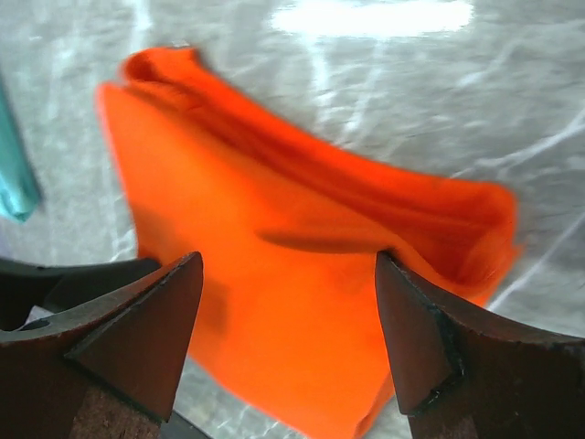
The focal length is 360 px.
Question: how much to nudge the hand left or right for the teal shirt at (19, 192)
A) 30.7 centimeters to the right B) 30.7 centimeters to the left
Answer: B

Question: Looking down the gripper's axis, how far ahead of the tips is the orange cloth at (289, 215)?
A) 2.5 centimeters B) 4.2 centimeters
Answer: A

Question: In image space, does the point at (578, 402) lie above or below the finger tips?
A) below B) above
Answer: A

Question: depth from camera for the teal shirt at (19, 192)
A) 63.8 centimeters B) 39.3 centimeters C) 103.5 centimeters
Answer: B

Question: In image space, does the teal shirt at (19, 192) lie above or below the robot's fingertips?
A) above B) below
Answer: A

